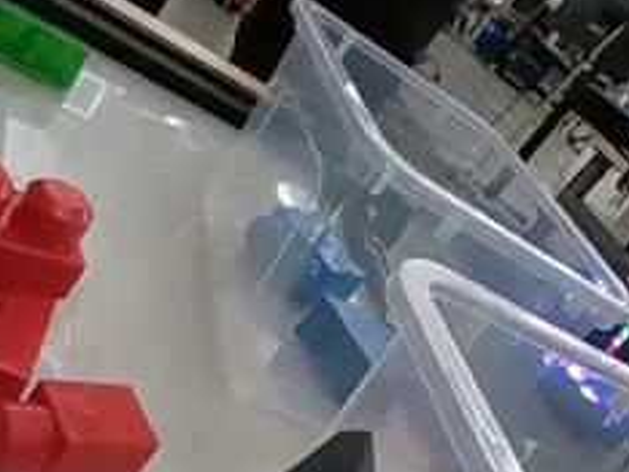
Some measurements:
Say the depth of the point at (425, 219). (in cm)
37.9

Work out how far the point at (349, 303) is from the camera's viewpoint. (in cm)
41.6

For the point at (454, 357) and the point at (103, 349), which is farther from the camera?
point at (103, 349)

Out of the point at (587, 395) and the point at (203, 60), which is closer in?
point at (587, 395)

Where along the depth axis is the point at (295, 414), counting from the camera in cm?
45.1

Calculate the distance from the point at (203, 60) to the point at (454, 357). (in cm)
63.7

